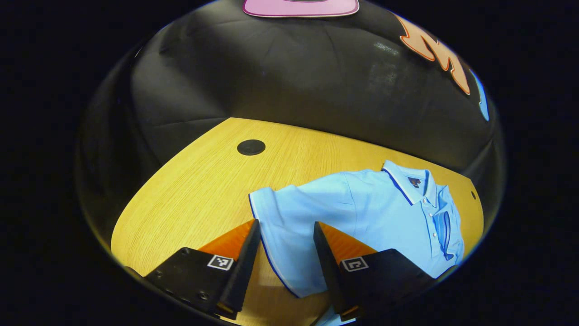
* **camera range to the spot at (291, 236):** 136mm
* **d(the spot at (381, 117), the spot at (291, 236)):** 321mm
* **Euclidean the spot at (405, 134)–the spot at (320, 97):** 236mm
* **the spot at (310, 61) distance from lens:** 219mm
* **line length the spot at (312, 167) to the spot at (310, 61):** 244mm
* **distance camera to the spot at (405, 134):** 268mm
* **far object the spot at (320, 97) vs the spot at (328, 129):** the spot at (328, 129)
